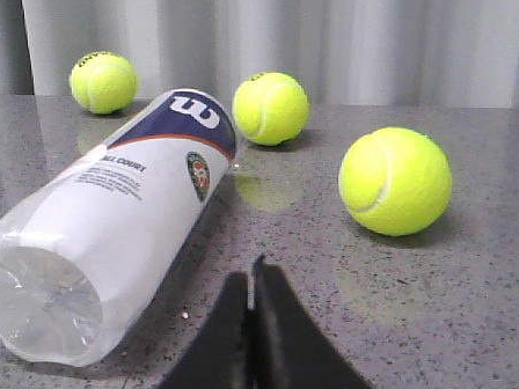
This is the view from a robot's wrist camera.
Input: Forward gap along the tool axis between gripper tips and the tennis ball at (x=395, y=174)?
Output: 8.0 inches
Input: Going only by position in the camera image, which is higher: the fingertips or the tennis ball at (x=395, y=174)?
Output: the tennis ball at (x=395, y=174)
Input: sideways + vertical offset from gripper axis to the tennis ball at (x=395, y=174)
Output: 3.2 inches right, 2.1 inches down
